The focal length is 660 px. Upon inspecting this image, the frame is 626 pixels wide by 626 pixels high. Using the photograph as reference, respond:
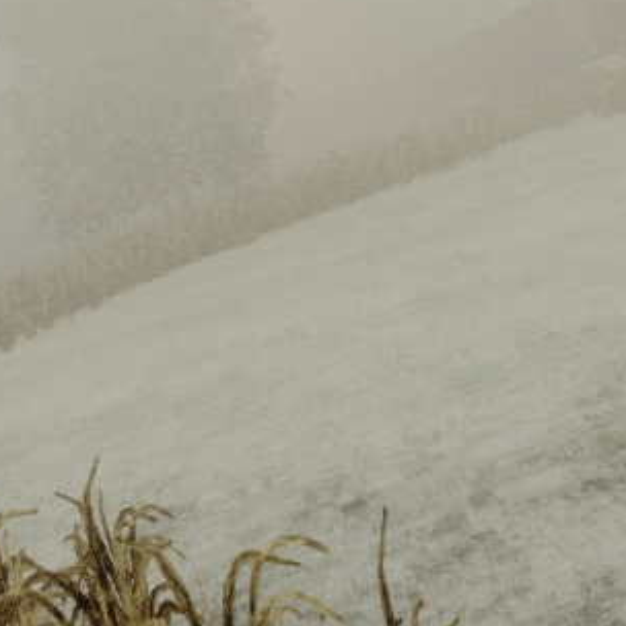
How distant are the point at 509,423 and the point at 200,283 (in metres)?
14.6

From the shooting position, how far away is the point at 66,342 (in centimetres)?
1783

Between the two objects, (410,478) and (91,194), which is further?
(91,194)

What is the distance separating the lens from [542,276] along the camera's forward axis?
10698mm

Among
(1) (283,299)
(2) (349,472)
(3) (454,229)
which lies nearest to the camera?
(2) (349,472)

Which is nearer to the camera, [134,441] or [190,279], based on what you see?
[134,441]

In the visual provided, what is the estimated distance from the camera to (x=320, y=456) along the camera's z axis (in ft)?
23.2

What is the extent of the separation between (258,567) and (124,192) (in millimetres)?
31871

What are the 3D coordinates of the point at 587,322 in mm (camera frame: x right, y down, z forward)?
(3299, 53, 8346)

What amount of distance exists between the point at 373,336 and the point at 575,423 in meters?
4.54

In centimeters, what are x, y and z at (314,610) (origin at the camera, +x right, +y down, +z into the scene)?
(-2, 199, 486)

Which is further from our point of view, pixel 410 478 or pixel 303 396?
pixel 303 396

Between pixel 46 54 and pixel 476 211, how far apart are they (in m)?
25.6

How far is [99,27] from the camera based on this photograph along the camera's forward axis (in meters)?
33.0

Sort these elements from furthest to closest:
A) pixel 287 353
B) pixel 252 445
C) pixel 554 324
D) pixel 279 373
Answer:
pixel 287 353 → pixel 279 373 → pixel 554 324 → pixel 252 445

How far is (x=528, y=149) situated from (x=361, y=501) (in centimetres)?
2101

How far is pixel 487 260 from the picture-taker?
1284 cm

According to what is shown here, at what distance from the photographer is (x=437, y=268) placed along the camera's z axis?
13491 millimetres

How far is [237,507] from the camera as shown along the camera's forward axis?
21.5 ft

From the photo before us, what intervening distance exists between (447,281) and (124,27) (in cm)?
2694

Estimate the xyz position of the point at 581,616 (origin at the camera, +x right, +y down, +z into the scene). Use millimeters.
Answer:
(1504, 1681, 4164)

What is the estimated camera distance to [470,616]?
440cm
